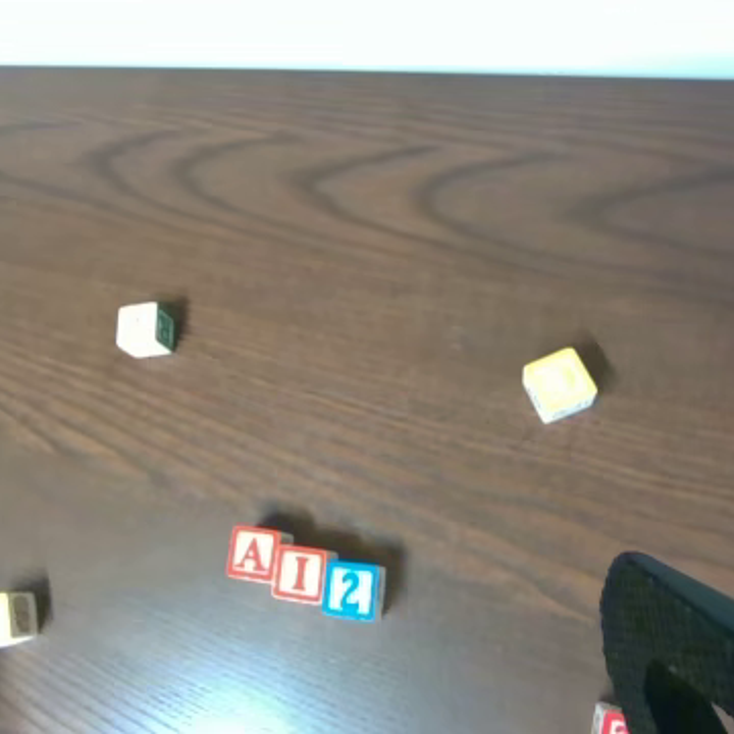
[request] Planning a pinch grasp on the block at (555,380): how wide is it? Answer in millimetres. Number only.
[reply] 33
[request] Test: the red-bordered white cube at (302,561) width greater than 10 mm?
[reply] Yes
[request] From this vantage point, how far off is the block at (555,380)? Answer in millimetres. Number only.
[reply] 371
[request] How long would a straight line from the block at (555,380) to the red-bordered white cube at (302,561) be? Answer in millimetres. Number only.
[reply] 177
